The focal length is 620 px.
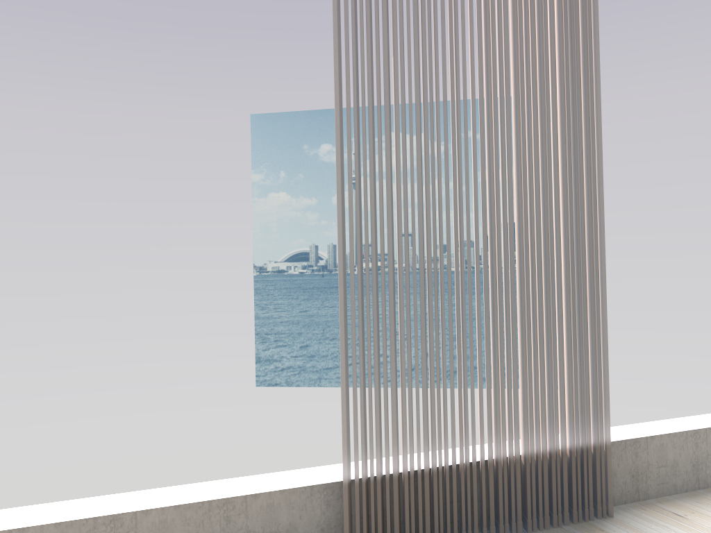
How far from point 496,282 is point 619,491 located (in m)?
1.06

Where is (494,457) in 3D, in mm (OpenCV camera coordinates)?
(512, 703, 2263)

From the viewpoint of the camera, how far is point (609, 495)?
2.39m

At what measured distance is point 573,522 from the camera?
7.62ft

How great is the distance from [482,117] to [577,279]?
725 millimetres

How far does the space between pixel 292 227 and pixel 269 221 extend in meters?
1.31

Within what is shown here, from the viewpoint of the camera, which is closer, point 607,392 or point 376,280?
point 376,280

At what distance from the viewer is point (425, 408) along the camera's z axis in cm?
212

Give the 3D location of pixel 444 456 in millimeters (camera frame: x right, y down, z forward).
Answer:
(316, 678, 2198)

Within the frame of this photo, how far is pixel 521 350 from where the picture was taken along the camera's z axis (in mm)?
2289

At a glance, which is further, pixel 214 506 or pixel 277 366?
pixel 277 366

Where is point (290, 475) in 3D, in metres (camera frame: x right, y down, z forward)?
(-0.23, 0.73, 2.16)

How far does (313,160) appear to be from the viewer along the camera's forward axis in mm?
32665

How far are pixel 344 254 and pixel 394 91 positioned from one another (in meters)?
0.59

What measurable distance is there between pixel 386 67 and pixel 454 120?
12.0 inches

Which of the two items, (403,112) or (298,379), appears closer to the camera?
(403,112)

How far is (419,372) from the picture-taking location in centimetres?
3162

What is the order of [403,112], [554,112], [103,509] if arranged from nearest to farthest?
[103,509] → [403,112] → [554,112]

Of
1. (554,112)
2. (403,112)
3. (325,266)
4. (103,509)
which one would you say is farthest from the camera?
(325,266)

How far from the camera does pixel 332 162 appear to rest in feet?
107

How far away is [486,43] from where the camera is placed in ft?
7.38

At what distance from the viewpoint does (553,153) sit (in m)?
2.35

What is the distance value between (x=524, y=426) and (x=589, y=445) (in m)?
0.30
